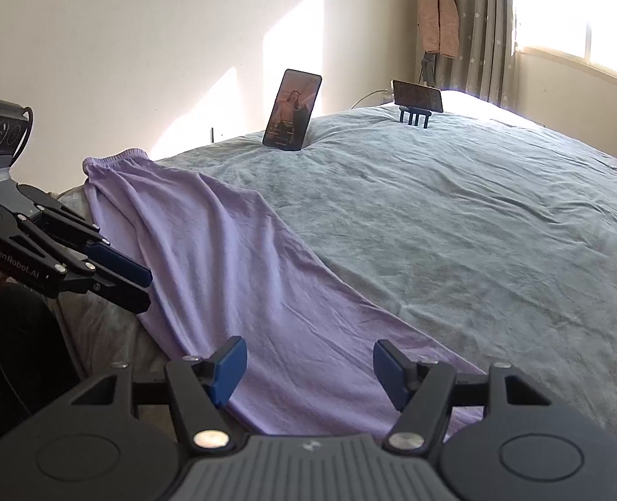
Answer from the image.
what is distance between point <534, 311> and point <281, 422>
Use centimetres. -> 24.7 cm
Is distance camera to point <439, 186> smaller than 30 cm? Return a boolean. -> false
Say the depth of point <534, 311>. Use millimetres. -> 257 mm
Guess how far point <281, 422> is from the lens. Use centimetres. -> 17.8 cm
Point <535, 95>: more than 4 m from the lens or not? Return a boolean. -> false
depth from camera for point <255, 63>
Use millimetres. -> 1275 mm
